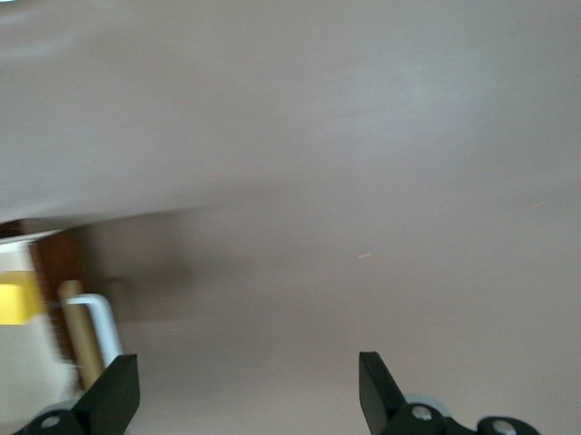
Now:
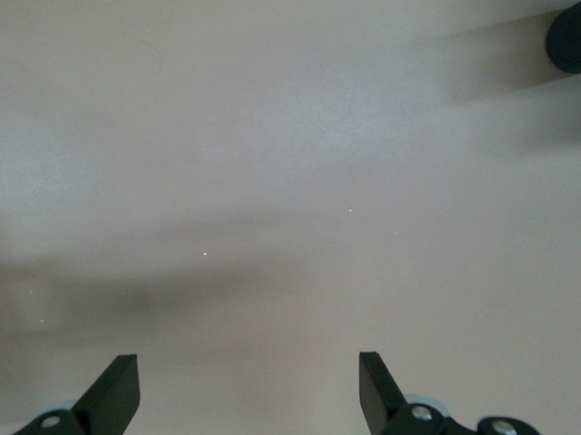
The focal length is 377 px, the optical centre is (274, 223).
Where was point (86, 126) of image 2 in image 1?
[231, 113]
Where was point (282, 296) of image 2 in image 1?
[448, 302]
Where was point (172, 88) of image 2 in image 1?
[333, 67]
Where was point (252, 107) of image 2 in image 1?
[428, 86]
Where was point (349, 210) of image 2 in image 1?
[534, 205]
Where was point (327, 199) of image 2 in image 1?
[509, 192]
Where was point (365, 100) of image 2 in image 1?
[566, 74]
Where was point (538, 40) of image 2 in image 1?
out of view
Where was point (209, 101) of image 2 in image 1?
[378, 81]
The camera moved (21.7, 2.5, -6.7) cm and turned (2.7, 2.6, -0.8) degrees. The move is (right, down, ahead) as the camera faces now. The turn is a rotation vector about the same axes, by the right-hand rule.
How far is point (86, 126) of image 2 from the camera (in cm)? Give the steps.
Match in image 1: (231, 113)
Lens distortion: small
Without the rotation = (231, 113) rotated by (-2.7, -2.6, 0.8) degrees = (216, 131)
Disparity in x = 216 - 86 = 130 px
Pixels from centre = 216 - 274 = -58 px
Depth = (focal length * move right - pixels from centre * move ahead) / disparity = (377 * 21.7 - (-58) * (-6.7)) / 130 = (8180.9 - 388.6) / 130 = 7792.3 / 130 = 59.9 cm
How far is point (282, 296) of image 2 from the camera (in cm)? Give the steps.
Match in image 1: (448, 302)
Lens distortion: small
Without the rotation = (448, 302) rotated by (-2.7, -2.6, 0.8) degrees = (428, 321)
Disparity in x = 428 - 282 = 146 px
Pixels from centre = 428 - 274 = 154 px
Depth = (focal length * move right - pixels from centre * move ahead) / disparity = (377 * 21.7 - 154 * (-6.7)) / 146 = (8180.9 - (-1031.8)) / 146 = 9212.7 / 146 = 63.1 cm
